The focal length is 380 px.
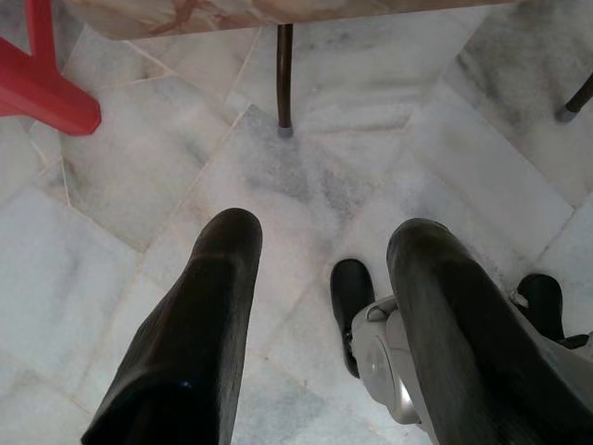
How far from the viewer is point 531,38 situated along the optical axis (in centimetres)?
64.4

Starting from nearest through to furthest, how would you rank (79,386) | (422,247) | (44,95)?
1. (422,247)
2. (44,95)
3. (79,386)

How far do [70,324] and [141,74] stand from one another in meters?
0.465

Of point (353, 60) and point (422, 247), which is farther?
point (353, 60)

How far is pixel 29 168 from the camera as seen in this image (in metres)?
0.692

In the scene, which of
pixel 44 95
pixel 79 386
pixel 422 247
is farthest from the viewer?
pixel 79 386

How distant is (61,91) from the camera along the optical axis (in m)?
0.599

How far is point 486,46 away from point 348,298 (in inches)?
19.47

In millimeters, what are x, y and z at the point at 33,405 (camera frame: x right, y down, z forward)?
(-464, 325, 663)

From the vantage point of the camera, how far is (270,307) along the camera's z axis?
2.115 feet

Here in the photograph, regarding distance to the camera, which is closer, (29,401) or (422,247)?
(422,247)

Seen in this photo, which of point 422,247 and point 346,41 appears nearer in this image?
point 422,247

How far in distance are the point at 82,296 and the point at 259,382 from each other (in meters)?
0.350

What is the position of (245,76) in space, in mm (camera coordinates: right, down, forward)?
(-93, -257, 669)

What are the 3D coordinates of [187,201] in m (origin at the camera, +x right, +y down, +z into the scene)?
(-0.193, -0.034, 0.665)

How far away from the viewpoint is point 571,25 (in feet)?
2.101

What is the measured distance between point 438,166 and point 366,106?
0.162 m

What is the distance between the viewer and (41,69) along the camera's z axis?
0.565 m

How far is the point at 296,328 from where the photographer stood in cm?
63.8

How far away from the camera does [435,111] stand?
0.648 m

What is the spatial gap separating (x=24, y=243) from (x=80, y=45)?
0.379 metres

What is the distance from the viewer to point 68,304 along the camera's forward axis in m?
0.670

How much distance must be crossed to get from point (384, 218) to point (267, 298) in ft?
0.794
